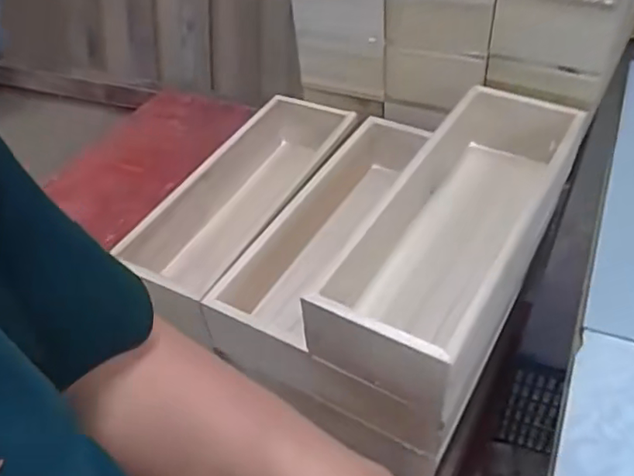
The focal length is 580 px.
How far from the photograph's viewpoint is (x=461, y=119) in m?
0.540

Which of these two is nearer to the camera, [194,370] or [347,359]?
[194,370]

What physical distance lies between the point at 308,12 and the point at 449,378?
0.429 meters

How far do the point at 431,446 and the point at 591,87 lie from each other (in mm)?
355

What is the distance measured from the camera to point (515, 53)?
0.545m

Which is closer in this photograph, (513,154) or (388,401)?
(388,401)

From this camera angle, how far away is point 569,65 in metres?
0.536

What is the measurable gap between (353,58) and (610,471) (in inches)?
18.01

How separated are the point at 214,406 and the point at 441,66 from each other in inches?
17.00

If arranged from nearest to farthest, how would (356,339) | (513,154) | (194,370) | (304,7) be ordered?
(194,370) < (356,339) < (513,154) < (304,7)

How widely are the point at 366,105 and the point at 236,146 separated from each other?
0.511 feet

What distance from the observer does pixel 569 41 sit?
518 mm

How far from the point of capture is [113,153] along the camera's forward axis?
3.404 ft

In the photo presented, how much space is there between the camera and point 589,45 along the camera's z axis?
1.683 feet

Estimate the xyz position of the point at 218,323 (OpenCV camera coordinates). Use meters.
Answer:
(-0.076, 0.067, 0.452)

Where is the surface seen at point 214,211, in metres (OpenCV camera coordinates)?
(-0.109, -0.028, 0.620)

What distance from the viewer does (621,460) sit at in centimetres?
35.3

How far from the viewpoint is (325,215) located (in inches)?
22.70

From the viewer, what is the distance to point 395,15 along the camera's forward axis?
56.9 centimetres

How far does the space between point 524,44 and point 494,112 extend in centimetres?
7.0

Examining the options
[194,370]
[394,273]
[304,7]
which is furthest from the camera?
[304,7]

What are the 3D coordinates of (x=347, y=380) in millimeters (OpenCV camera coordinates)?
(21, 98, 402)

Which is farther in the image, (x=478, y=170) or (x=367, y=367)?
(x=478, y=170)
